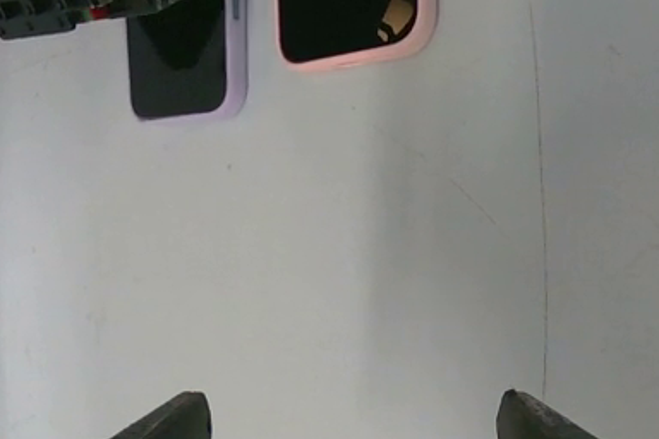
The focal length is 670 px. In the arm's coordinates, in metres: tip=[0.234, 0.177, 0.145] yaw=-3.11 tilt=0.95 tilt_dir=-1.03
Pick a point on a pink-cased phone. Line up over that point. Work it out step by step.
Pink-cased phone: pixel (412, 43)
Going straight down, the gripper lands at: (546, 333)
Error right in the picture ≈ -0.050 m
Error up in the picture ≈ 0.112 m
Picture right, in the arm's axes = (cos(yaw), sin(yaw)) = (cos(-3.11), sin(-3.11)) = (-1.000, -0.032)
Picture up, in the arm's axes = (-sin(yaw), cos(yaw)) = (0.032, -1.000)
Move = error right × picture right + error up × picture up = -0.050 × (-1.000, -0.032) + 0.112 × (0.032, -1.000) = (0.054, -0.110) m
New position = tip + move = (0.234, 0.177) + (0.054, -0.110) = (0.288, 0.067) m
Distance to move = √(0.054² + (-0.110)²) = 0.123 m
Lined up already (within 0.02 m)? 0.123 ≥ 0.02, so no
